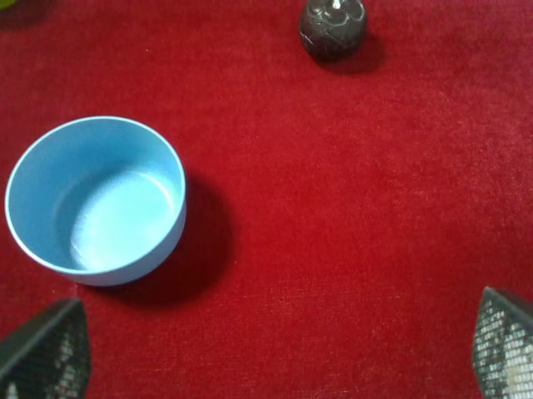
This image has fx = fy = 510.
Input: How far away along the pointing direction is the dark brown-purple ball @ 331,24 from the gripper fingertips in millimeters? Answer in JSON.
Output: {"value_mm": 341}
Input: Lateral offset, tool tip to the blue bowl @ 95,194 in millimeters? Answer in JSON. Count left as positive.
Output: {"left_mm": 126}
Input: Test item: indicate whether the dark brown-purple ball @ 331,24 is located left or right of the gripper. Answer in JSON.
Output: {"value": "right"}
Input: Find how much the dark brown-purple ball @ 331,24 is above or below the end effector axis, per the wrist camera. In millimeters, please. Answer in JSON. Positive means down.
Output: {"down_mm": -45}
